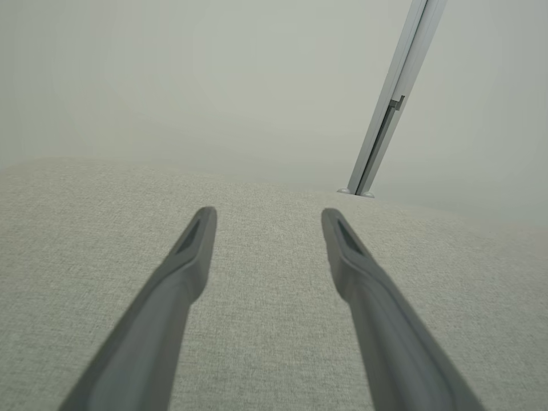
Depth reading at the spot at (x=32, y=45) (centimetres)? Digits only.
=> 59.4
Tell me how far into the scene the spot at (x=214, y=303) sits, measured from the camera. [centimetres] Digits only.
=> 22.7
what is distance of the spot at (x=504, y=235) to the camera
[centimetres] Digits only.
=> 42.7
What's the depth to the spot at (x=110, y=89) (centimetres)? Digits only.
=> 64.4
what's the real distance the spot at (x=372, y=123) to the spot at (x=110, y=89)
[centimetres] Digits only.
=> 63.4
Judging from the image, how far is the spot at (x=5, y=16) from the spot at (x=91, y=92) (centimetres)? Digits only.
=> 22.3
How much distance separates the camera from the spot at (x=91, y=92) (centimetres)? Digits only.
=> 64.9
